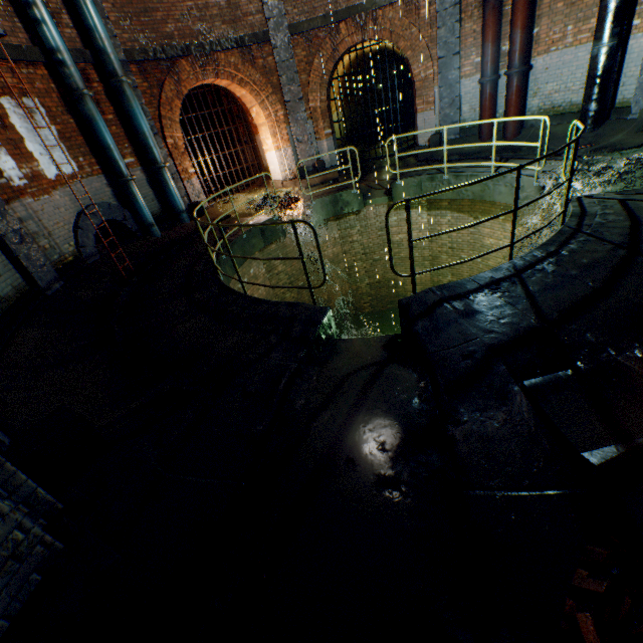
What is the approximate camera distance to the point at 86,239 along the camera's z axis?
26.3ft

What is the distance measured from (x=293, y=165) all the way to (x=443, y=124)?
5.72 meters

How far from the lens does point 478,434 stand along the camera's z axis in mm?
2498

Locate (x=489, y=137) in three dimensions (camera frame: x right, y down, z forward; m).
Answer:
(5.61, -6.15, 10.72)

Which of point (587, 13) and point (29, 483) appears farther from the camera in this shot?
point (587, 13)

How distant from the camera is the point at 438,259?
1135cm

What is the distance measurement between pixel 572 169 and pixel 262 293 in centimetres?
804

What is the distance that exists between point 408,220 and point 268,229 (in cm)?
674

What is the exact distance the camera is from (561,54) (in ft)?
28.9

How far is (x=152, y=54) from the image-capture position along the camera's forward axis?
9.49m

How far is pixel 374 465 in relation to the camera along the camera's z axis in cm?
263

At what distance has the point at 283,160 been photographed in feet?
42.2

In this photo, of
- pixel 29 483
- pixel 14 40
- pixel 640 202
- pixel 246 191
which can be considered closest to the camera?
pixel 29 483

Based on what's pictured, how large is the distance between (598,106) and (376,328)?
30.6 ft

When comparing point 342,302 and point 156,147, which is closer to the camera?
point 156,147

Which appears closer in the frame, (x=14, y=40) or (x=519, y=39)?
(x=14, y=40)

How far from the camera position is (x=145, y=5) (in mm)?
9188

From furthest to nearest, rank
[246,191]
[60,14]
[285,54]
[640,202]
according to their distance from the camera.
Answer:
1. [246,191]
2. [285,54]
3. [60,14]
4. [640,202]

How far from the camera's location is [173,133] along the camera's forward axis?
10.3 m

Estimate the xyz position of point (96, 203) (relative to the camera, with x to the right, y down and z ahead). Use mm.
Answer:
(-5855, -3078, 8383)

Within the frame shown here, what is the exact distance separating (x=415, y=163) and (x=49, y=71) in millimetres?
10830

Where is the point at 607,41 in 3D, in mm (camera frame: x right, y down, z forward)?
(6699, -6558, 7535)

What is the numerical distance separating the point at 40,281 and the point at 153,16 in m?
8.67
